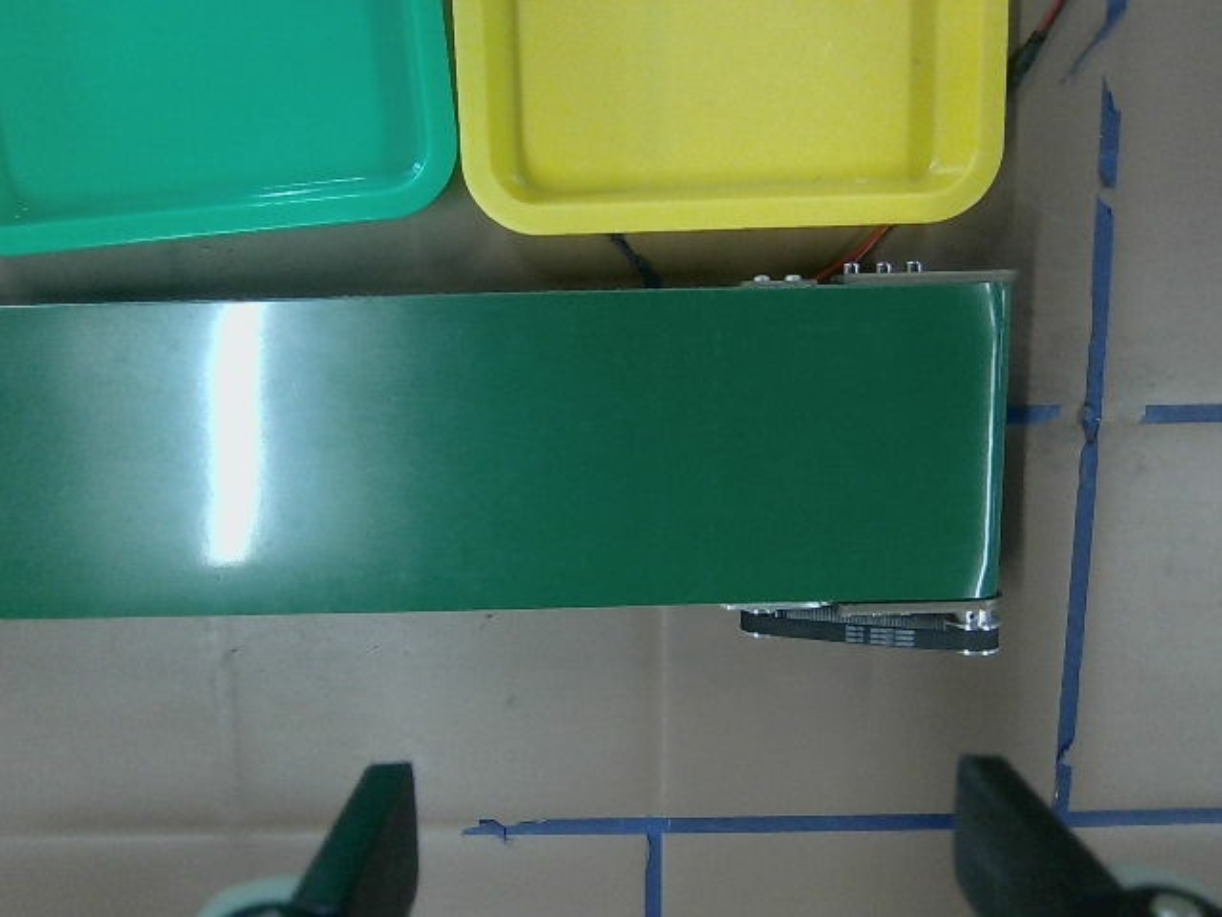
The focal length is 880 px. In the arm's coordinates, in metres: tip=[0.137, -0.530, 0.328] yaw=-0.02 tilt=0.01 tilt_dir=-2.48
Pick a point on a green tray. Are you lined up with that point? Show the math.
Green tray: pixel (159, 119)
Where the gripper would land: (646, 527)
Offset right in the image ≈ -0.245 m
Offset up in the image ≈ 0.206 m
Image right, in the arm's axes = (cos(yaw), sin(yaw)) = (cos(-0.02), sin(-0.02)) = (1.000, -0.020)
Image up, in the arm's axes = (-sin(yaw), cos(yaw)) = (0.020, 1.000)
Move = offset right * image right + offset up * image up = -0.245 * (1.000, -0.020) + 0.206 * (0.020, 1.000) = (-0.241, 0.211) m
Target = tip + move = (0.137, -0.530) + (-0.241, 0.211) = (-0.104, -0.319) m
Distance to move = sqrt((-0.241)^2 + 0.211^2) = 0.320 m
Lined up (within 0.02 m)? 0.320 >= 0.02, so no
